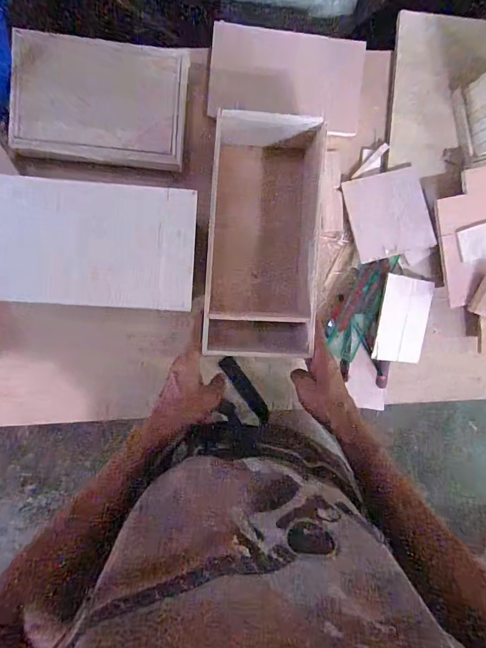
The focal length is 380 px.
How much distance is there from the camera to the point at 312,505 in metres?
0.32

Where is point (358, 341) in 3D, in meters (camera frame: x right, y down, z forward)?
(0.174, 0.027, 0.570)

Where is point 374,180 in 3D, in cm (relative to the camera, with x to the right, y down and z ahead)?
(19.3, -21.1, 55.8)

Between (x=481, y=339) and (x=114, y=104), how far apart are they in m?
0.61

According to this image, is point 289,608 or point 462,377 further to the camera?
point 462,377

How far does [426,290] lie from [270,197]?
27.0 cm

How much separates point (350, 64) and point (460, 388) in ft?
1.69

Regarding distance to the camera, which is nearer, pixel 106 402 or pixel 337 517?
pixel 337 517

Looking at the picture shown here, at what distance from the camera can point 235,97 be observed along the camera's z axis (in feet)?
1.80

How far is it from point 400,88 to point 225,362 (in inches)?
18.96

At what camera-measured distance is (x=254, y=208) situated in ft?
1.85

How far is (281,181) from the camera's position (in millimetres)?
562

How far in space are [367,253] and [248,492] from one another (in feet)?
1.25

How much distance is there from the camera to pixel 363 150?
0.57m

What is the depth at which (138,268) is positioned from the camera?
431mm

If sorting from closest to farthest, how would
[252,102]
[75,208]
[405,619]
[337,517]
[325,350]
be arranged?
[405,619]
[337,517]
[75,208]
[325,350]
[252,102]

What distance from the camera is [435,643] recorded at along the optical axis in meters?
0.20

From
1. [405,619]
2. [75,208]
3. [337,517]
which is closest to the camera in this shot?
[405,619]

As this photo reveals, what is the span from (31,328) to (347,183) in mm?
513

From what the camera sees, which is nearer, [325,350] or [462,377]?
[325,350]

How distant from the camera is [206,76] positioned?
546mm

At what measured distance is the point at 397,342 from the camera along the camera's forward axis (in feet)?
1.88

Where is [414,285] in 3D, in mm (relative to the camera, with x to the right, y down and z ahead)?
(252, -57, 558)
